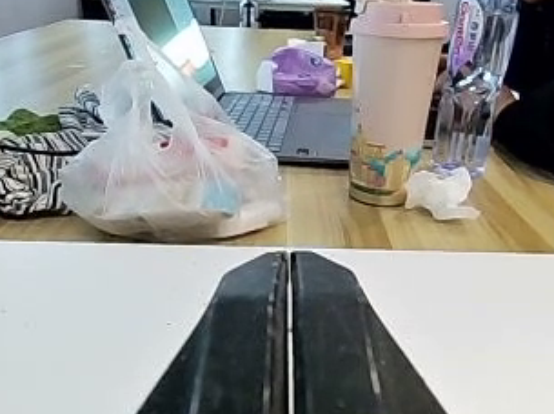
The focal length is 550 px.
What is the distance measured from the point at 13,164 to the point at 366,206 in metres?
0.331

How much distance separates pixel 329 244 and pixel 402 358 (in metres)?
0.386

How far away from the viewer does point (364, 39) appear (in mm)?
489

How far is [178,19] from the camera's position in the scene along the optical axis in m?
0.824

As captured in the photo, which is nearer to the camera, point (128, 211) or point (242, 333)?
point (242, 333)

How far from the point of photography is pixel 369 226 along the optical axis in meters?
0.489

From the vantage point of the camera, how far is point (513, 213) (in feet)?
1.715

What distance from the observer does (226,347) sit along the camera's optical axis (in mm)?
67

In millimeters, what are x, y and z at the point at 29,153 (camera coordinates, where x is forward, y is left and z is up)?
(533, 236, 50)

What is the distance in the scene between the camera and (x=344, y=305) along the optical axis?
0.074 metres

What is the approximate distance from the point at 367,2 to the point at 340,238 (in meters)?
0.204

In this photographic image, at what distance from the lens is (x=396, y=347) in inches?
2.64

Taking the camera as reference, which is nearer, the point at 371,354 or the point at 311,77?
the point at 371,354

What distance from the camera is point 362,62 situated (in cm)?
49.4

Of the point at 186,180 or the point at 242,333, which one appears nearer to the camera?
the point at 242,333

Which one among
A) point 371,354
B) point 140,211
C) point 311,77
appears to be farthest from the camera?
point 311,77

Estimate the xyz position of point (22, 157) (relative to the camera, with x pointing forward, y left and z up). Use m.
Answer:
(0.532, 0.243, 0.047)

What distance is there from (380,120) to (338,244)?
0.126 meters

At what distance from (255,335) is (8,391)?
0.252 m

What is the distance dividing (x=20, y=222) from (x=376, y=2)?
0.357 metres

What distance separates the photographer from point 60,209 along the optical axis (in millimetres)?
483

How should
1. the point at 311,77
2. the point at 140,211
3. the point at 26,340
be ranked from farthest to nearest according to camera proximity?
1. the point at 311,77
2. the point at 140,211
3. the point at 26,340

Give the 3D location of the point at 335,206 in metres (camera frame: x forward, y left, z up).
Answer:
(0.530, -0.056, 0.000)
